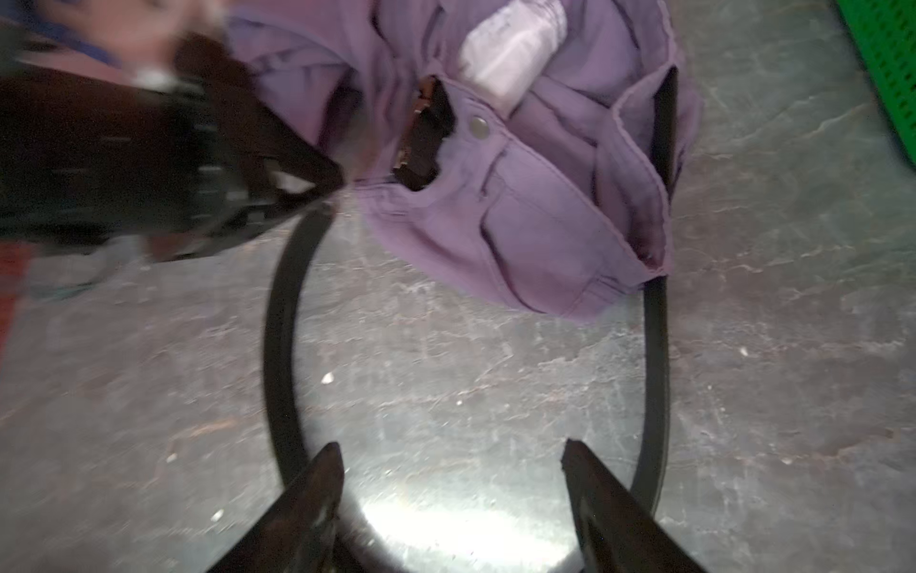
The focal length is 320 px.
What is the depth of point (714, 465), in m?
0.214
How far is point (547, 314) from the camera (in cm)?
26.6
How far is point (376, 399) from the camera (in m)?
0.289
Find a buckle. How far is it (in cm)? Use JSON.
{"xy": [431, 126], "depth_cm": 27.3}
